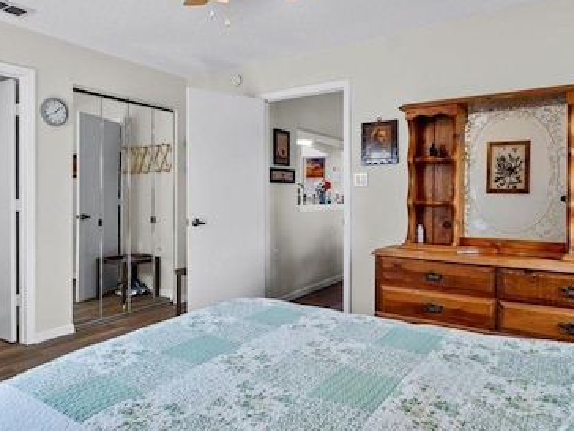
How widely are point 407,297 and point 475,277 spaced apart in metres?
0.42

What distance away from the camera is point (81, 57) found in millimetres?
3568

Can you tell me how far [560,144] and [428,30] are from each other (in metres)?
1.19

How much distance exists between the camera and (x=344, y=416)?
118cm

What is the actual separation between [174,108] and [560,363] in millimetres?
3893

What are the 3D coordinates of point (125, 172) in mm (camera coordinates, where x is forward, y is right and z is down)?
(4314, -1604, -423)

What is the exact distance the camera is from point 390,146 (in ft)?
11.6

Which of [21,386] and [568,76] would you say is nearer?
[21,386]

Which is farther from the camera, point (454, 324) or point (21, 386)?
point (454, 324)

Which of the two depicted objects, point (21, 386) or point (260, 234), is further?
point (260, 234)

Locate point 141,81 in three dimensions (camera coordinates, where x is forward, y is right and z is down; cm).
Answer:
(411, -139, -127)

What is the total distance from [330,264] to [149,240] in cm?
232

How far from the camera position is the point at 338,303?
4.79 m

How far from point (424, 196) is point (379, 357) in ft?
6.47

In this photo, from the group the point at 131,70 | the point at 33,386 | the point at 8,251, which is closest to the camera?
the point at 33,386

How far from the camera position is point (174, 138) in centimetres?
453

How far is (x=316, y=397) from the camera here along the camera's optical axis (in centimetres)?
127

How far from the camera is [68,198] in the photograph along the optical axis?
355cm

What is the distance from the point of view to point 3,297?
11.2ft

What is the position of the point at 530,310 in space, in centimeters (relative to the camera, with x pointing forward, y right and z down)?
(259, 128, 50)

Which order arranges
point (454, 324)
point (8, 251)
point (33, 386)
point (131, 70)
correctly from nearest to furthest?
1. point (33, 386)
2. point (454, 324)
3. point (8, 251)
4. point (131, 70)

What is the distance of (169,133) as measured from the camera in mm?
4521

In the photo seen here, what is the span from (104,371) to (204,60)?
3312 millimetres
